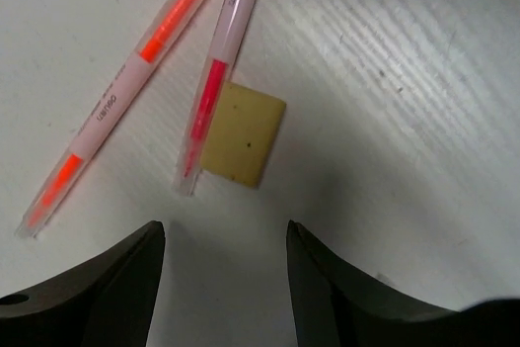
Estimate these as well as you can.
If a robot used the pink-cored pen seen at [221, 75]'s position as its estimate of where the orange-cored pen seen at [127, 99] is, which way would that estimate be off in the image, left or right?
=> right
Would choosing the orange-cored pen seen at [127, 99] be an error if the request was for whichever of the orange-cored pen seen at [127, 99] and the pink-cored pen seen at [221, 75] is further left in the image?
=> no
